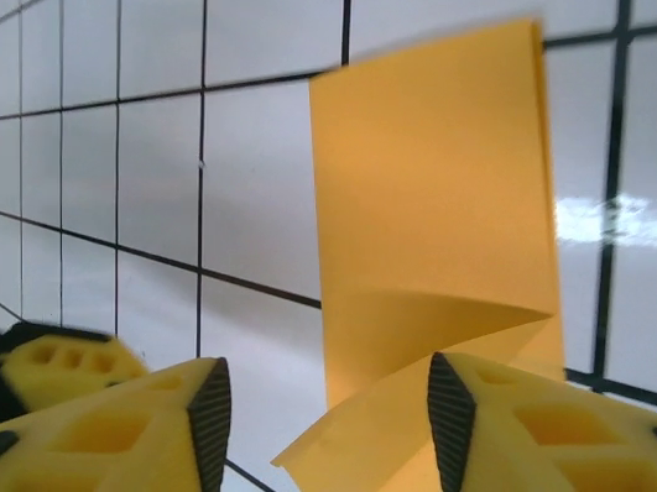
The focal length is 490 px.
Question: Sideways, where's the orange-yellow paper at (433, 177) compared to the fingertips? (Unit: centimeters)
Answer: right 3.9

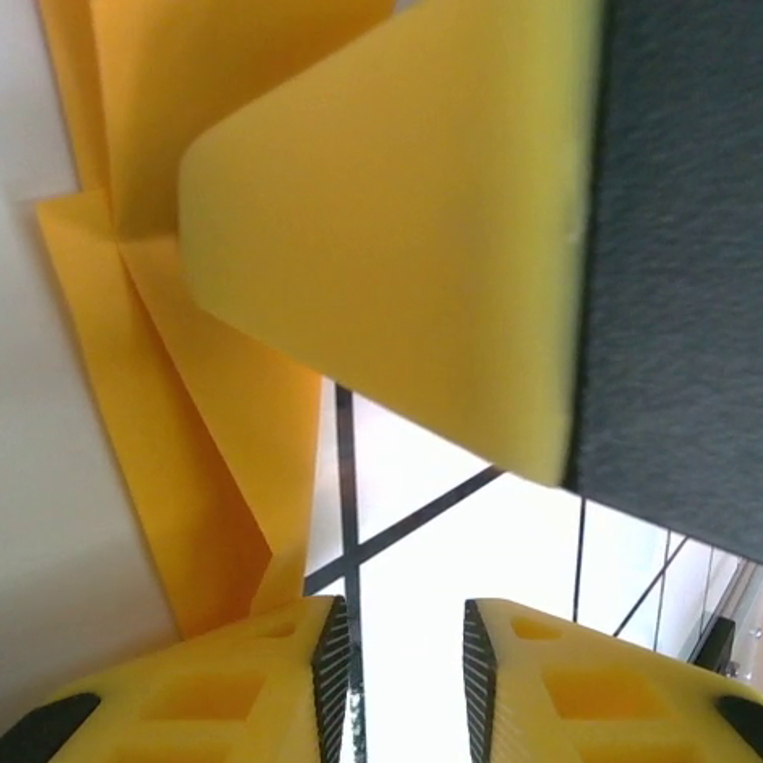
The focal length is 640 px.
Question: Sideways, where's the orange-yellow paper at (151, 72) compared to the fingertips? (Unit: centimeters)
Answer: left 2.7

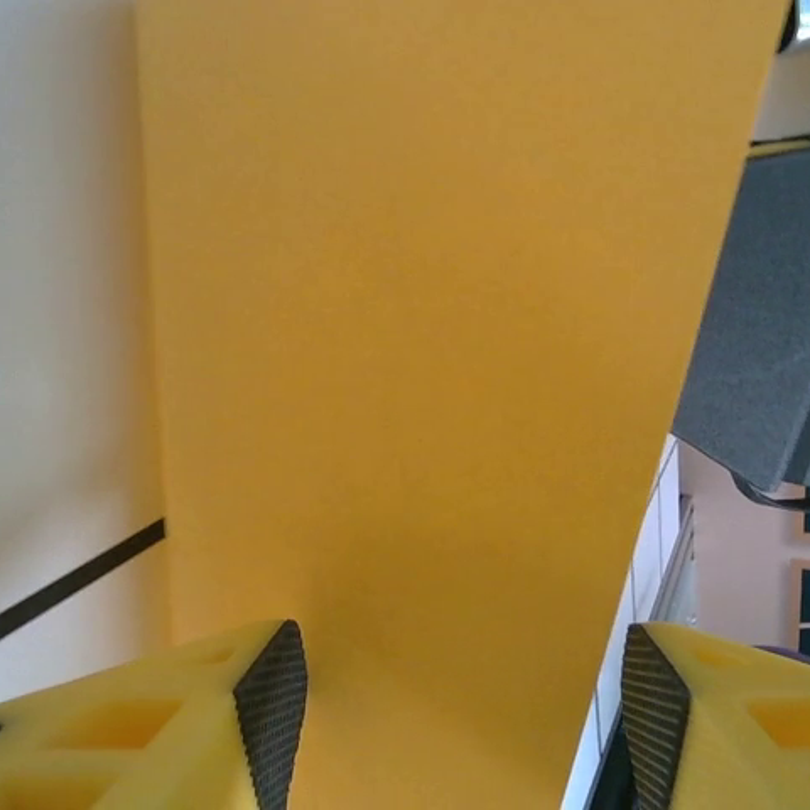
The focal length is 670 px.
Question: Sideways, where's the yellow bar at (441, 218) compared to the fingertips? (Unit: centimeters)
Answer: left 0.3

